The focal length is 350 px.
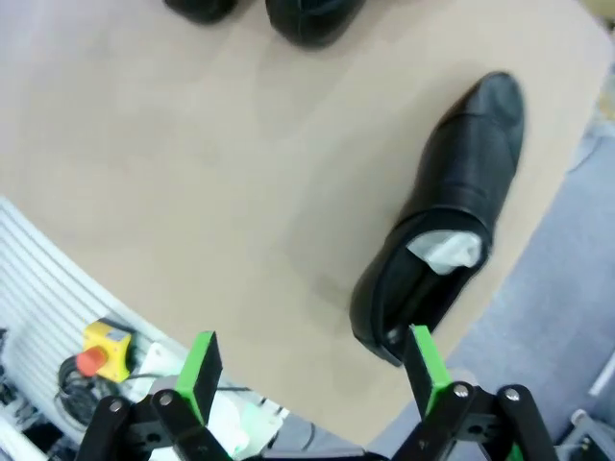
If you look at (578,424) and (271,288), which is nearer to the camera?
(271,288)

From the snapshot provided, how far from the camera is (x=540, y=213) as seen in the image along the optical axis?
302mm

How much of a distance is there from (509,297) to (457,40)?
3.996 ft

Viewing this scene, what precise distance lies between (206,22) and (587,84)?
41.6cm

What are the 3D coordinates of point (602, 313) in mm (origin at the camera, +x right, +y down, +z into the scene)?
(1375, 354, 1178)

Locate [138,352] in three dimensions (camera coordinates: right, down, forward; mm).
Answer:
(-276, 189, 506)

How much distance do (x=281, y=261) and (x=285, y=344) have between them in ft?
0.29

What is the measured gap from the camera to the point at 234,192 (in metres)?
0.32

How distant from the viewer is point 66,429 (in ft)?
1.86

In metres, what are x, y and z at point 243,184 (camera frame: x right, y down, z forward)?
(-0.060, -0.049, 0.322)

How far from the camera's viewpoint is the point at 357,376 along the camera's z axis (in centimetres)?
34.5

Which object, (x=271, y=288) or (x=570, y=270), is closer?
(x=271, y=288)

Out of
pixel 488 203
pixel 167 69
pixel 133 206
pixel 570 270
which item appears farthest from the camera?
pixel 570 270

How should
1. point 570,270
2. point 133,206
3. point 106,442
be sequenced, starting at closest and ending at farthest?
point 106,442 → point 133,206 → point 570,270

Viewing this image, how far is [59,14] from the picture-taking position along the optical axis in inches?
11.92

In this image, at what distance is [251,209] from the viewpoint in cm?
32.6

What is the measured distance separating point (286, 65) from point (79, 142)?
0.813 feet

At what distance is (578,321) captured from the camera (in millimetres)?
1194

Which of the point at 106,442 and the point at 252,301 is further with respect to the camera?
the point at 252,301

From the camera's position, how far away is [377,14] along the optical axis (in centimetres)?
28.4

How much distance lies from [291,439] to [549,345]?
130.0cm

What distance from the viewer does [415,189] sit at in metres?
0.26

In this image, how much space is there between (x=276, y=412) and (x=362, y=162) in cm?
40.6
